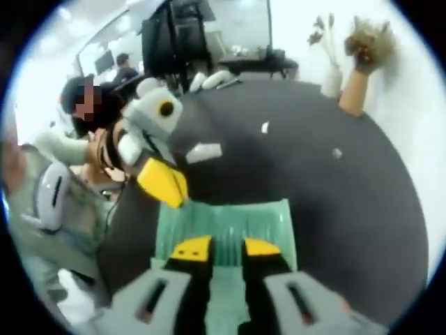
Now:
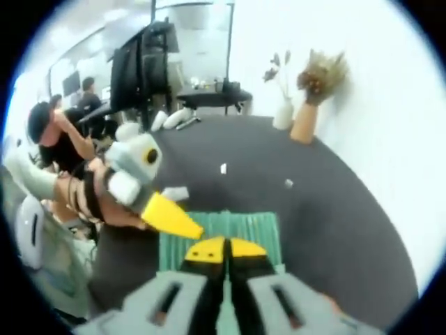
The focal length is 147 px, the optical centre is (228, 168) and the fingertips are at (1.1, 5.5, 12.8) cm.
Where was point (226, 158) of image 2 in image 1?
[268, 118]
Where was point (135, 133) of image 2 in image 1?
[151, 87]
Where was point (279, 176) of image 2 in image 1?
[323, 145]
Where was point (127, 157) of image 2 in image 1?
[139, 111]
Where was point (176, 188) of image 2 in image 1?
[209, 145]
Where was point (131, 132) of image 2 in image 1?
[147, 87]
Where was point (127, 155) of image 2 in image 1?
[139, 110]
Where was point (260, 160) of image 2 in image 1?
[306, 125]
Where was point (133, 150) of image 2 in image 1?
[146, 104]
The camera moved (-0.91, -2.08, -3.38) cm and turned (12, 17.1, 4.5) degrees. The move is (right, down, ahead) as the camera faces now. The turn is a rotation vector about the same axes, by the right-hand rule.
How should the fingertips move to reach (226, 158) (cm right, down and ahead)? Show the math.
Same point in image 1: (268, 118)
Lens distortion: small
With the camera's turn undone = (268, 118) rotated by (-12, -17.1, -4.5) degrees = (220, 151)
Disparity in y = 151 - 158 = -7 px, too small to triangulate
Depth ≈ 36.5 cm
Right of the camera = (x - centre x) * depth / focal length = (226 - 228) * 36.5 / 147 = -0.5 cm
Down from the camera = (y - centre y) * depth / focal length = (158 - 168) * 36.5 / 147 = -2.5 cm
Offset = (right, down, depth) - fingertips = (-0.5, -2.5, 36.5) - (1.1, 5.5, 12.8) = (-1.6, -8.0, 23.7) cm
Between the fingers? no
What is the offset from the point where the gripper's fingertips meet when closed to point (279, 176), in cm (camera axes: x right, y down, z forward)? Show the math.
Same point in image 1: (323, 145)
Lens distortion: too large to triangulate
Depth ≈ 31.9 cm
Right of the camera ≈ 11.4 cm
Down from the camera ≈ 1.9 cm
Offset = (right, down, depth) - fingertips = (11.4, 1.9, 31.9) - (1.1, 5.5, 12.8) = (10.3, -3.6, 19.1) cm
Between the fingers? no
